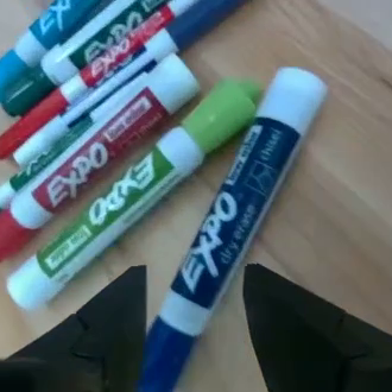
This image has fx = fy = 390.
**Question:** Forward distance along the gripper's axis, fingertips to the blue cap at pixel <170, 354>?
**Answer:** 6 millimeters

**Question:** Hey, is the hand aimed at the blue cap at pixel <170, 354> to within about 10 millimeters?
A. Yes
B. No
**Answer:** B

